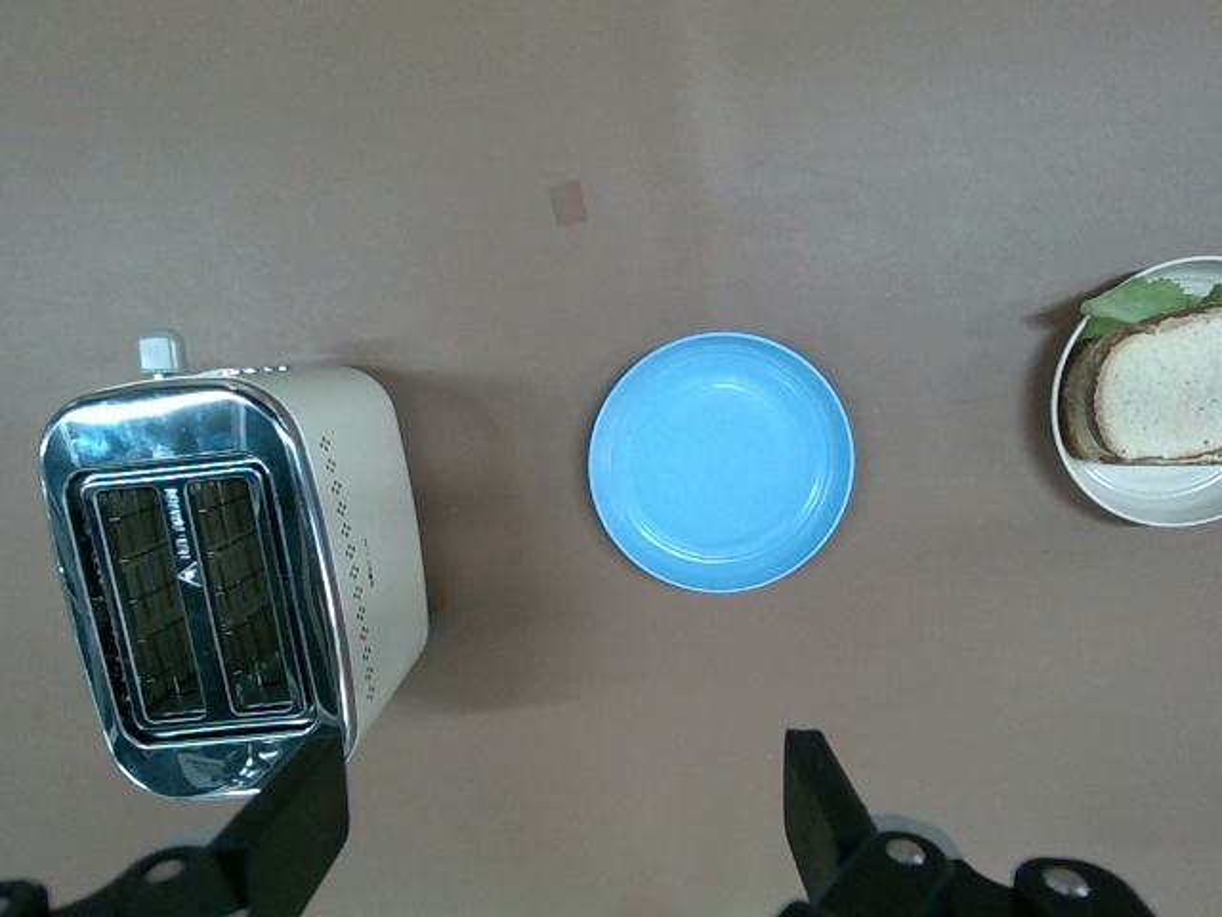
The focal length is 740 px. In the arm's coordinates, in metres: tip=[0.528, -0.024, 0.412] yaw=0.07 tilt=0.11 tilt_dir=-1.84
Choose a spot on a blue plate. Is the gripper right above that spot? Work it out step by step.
Blue plate: pixel (722, 438)
Where the gripper would land: (623, 445)
Error right in the picture: about 0.076 m
Error up in the picture: about 0.004 m
Picture right, in the arm's axes = (cos(yaw), sin(yaw)) = (cos(0.07), sin(0.07)) = (0.998, 0.070)
Picture up, in the arm's axes = (-sin(yaw), cos(yaw)) = (-0.070, 0.998)
Move = error right * picture right + error up * picture up = 0.076 * (0.998, 0.070) + 0.004 * (-0.070, 0.998) = (0.076, 0.009) m
Goal = tip + move = (0.528, -0.024) + (0.076, 0.009) = (0.604, -0.015) m
Distance to move = sqrt(0.076^2 + 0.009^2) = 0.077 m
Lined up (within 0.02 m)? 0.077 >= 0.02, so no
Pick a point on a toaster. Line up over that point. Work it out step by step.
Toaster: pixel (231, 511)
Where the gripper would land: (623, 445)
Error right in the picture: about -0.223 m
Error up in the picture: about -0.010 m
Picture right, in the arm's axes = (cos(yaw), sin(yaw)) = (cos(0.07), sin(0.07)) = (0.998, 0.070)
Picture up, in the arm's axes = (-sin(yaw), cos(yaw)) = (-0.070, 0.998)
Move = error right * picture right + error up * picture up = -0.223 * (0.998, 0.070) + (-0.010) * (-0.070, 0.998) = (-0.222, -0.026) m
Goal = tip + move = (0.528, -0.024) + (-0.222, -0.026) = (0.306, -0.050) m
Distance to move = sqrt((-0.222)^2 + (-0.026)^2) = 0.224 m
Lined up before the move (within 0.02 m)? 0.224 >= 0.02, so no
